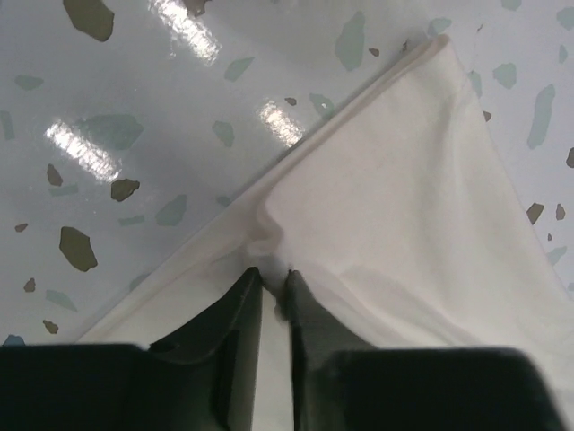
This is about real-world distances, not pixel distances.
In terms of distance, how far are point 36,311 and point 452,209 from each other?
200mm

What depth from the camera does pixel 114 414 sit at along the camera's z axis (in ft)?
0.100

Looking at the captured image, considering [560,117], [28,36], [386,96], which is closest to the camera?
[28,36]

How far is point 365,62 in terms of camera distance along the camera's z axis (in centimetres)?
15.0

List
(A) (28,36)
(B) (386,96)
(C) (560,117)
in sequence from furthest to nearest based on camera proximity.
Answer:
(C) (560,117)
(B) (386,96)
(A) (28,36)

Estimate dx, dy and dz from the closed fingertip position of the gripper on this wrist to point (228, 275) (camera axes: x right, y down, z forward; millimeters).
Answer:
(-22, 2, 17)

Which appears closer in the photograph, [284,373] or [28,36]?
[28,36]

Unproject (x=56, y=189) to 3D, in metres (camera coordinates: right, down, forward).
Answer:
(-0.095, -0.011, 0.138)

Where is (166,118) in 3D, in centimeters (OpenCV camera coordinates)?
(-5.1, -4.0, 13.9)

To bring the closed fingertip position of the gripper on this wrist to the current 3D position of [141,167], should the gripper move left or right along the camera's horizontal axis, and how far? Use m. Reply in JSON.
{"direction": "left", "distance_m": 0.054}

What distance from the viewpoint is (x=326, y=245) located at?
0.565 feet

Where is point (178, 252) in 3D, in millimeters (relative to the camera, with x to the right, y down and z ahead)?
(-51, 15, 158)

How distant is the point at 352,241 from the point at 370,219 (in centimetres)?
1.4

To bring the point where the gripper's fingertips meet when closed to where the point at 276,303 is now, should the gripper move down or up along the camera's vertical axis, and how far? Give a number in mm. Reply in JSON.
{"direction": "down", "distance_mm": 19}

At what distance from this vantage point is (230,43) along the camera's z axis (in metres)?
0.136

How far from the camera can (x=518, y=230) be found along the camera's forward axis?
189mm

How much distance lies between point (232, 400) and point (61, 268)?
0.386 ft

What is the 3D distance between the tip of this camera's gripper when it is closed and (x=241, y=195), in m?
0.038

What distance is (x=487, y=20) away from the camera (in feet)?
0.513

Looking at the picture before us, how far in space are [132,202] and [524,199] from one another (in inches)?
7.96

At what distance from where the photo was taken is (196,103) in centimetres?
14.0

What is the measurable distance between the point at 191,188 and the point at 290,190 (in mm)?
43

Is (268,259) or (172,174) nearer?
(172,174)

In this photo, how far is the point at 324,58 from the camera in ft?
0.480

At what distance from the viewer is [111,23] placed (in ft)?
0.412

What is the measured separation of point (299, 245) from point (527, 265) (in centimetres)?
13.6

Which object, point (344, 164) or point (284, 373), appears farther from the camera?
point (284, 373)
